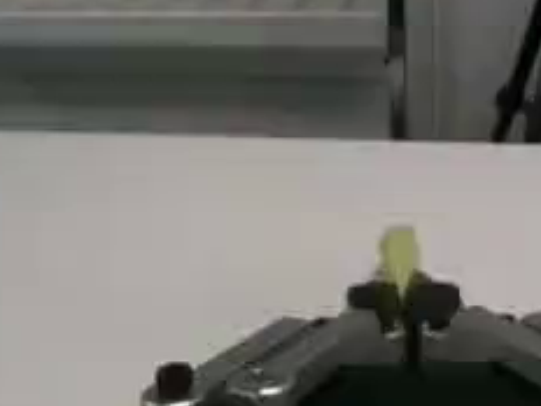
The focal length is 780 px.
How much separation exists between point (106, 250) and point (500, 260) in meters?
0.182

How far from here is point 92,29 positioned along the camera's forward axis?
94.7 centimetres

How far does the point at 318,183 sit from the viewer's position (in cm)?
41.0

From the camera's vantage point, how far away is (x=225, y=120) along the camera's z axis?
1.367 metres

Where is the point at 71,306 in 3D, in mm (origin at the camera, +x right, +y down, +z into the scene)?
(-82, 42, 343)

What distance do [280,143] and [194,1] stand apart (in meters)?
0.579

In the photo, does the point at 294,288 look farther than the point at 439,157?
No

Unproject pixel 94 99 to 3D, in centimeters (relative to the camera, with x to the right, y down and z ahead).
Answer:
(-30.4, -18.4, 140.5)

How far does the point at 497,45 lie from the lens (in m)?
1.325

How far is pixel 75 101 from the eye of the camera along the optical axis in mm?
1416

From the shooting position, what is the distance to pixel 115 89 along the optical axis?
138.7cm

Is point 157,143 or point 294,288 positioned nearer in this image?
point 294,288

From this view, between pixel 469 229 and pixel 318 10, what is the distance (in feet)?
2.016

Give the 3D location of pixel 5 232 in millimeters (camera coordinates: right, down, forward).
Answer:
(-127, 13, 401)

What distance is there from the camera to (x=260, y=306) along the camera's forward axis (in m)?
0.327

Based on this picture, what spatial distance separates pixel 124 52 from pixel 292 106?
11.91 inches

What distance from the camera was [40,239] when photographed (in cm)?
39.3

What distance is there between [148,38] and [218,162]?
0.527 metres

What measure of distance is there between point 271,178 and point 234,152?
41mm

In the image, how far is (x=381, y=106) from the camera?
1282 mm
